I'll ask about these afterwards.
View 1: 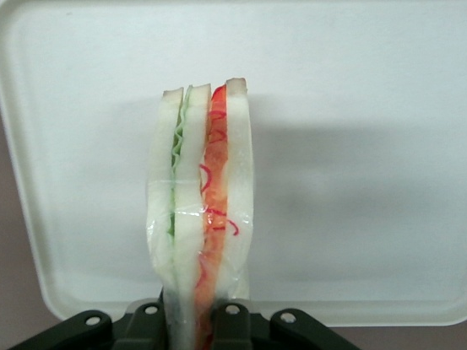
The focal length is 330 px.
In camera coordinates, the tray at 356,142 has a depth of 0.247 m.
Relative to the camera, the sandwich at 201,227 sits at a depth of 0.128 m.
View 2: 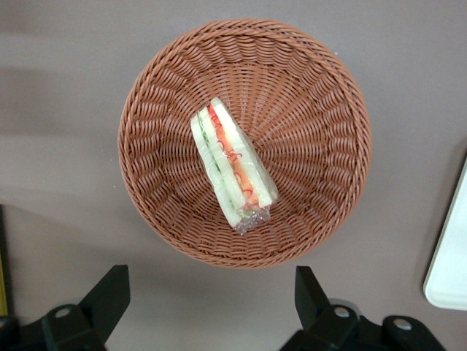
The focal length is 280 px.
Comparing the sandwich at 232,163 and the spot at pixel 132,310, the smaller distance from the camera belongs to the sandwich at 232,163.
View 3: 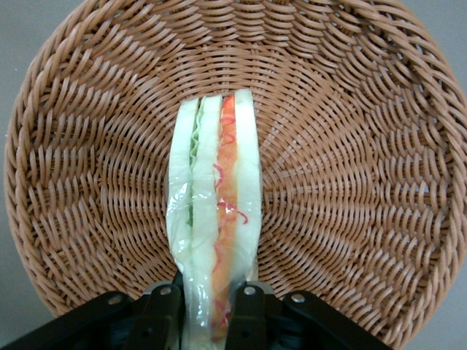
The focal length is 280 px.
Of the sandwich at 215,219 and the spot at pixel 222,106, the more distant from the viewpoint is the spot at pixel 222,106.
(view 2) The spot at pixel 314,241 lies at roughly 0.353 m from the camera.
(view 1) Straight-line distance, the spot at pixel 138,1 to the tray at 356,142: 0.183 m.
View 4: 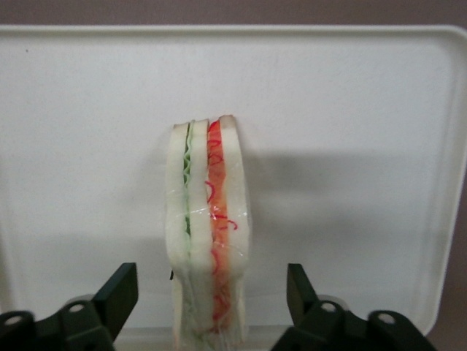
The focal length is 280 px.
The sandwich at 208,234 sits 0.145 m from the camera.
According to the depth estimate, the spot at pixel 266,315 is 0.256 m from the camera.
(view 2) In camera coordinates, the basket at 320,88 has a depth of 0.323 m.
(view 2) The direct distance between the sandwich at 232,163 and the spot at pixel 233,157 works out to 0.006 m.
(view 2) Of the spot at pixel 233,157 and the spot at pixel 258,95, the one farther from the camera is the spot at pixel 258,95.
